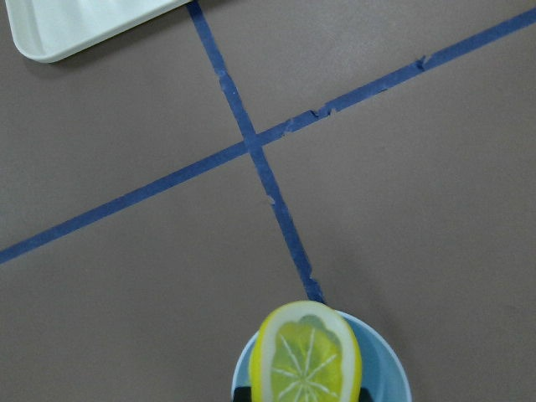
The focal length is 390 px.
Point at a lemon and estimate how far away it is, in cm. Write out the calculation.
Pixel: (306, 356)
Opposite edges: (253, 351), (359, 351)
Size in the image = 359 - 253 = 106 px
Actual size ~ 4.3 cm
Depth = focal length * actual size / size in the image = 390 * 4.3 / 106 = 15.8 cm
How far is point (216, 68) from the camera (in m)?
0.294
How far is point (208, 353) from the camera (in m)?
0.260
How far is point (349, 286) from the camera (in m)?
0.252
